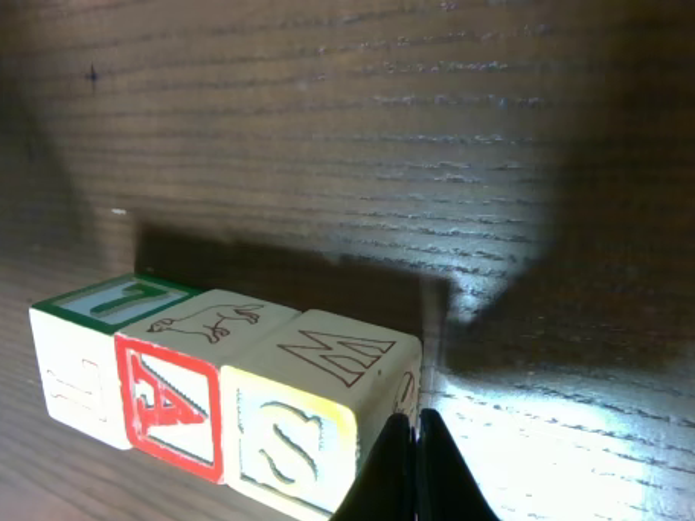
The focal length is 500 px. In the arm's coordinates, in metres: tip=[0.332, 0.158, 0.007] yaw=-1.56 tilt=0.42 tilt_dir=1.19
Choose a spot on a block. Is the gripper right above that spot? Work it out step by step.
Block: at (316, 386)
Spot straight below the gripper: (437, 405)
Offset right in the picture ≈ -0.012 m
Offset up in the picture ≈ 0.017 m
Picture right, in the arm's axes = (cos(yaw), sin(yaw)) = (cos(-1.56), sin(-1.56)) = (0.011, -1.000)
Picture up, in the arm's axes = (-sin(yaw), cos(yaw)) = (1.000, 0.011)
Move = offset right × picture right + offset up × picture up = -0.012 × (0.011, -1.000) + 0.017 × (1.000, 0.011) = (0.017, 0.012) m
Goal = tip + move = (0.332, 0.158) + (0.017, 0.012) = (0.349, 0.170) m
Distance to move = √(0.017² + 0.012²) = 0.021 m
Lined up (within 0.02 m)? 0.021 ≥ 0.02, so no
